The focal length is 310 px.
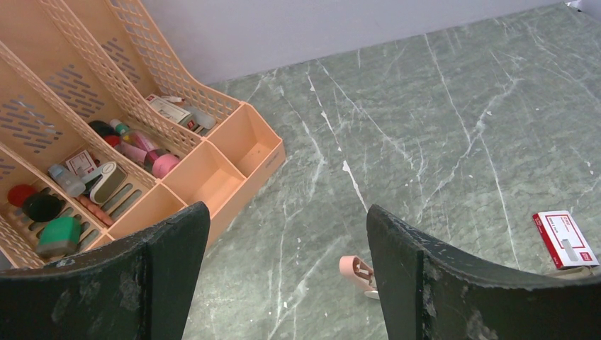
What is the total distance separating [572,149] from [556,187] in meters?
0.08

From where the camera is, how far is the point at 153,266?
0.09 meters

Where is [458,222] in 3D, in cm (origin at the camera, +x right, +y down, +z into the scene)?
(20.9, 6.6, 39.9)

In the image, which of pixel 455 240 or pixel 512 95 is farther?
pixel 512 95

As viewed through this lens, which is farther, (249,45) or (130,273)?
(249,45)

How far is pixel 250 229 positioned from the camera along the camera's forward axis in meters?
0.42

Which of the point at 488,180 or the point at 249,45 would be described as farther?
the point at 249,45

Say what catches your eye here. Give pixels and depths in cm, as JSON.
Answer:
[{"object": "red-and-white staple box", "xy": [566, 240], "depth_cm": 35.9}]

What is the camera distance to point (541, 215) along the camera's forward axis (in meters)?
0.38

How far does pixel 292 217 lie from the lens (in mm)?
429

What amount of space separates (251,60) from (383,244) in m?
0.57

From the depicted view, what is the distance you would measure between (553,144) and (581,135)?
4.7cm

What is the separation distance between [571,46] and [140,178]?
2.655 feet

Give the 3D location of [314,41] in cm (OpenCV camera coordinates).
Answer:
(2.9, -26.2, 61.3)

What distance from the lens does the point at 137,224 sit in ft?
1.22

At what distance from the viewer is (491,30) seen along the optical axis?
2.092 ft

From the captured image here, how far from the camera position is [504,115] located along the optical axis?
1.632 feet

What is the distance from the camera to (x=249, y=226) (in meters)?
0.43
